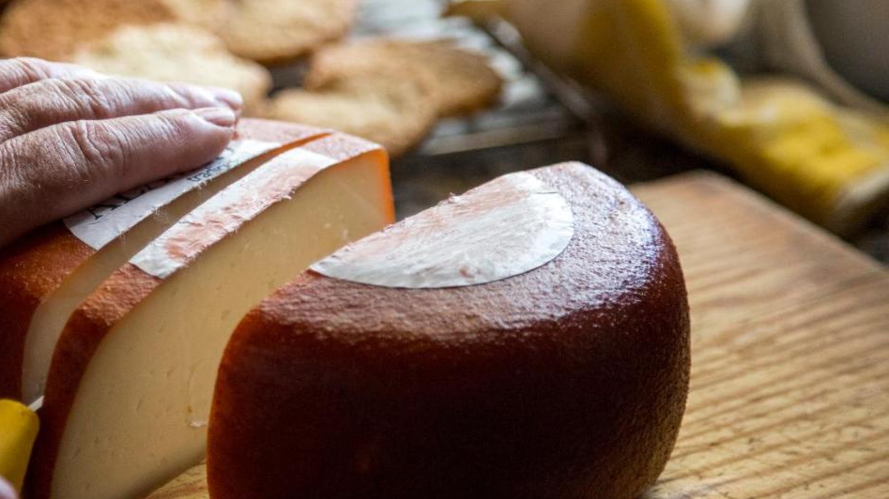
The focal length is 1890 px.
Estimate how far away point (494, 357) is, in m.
0.385
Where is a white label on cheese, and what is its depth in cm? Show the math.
Location: (464, 239)
Edge pixels: (314, 271), (570, 213)
Size in pixels = √((570 − 314)² + (271 − 213)²) = 262 px
Physical size ≈ 5.7 cm
Distance = focal length × physical size / size in pixels = 1890 × 5.7 / 262 = 41.1 cm
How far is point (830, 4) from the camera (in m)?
0.647
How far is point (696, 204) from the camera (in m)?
0.562
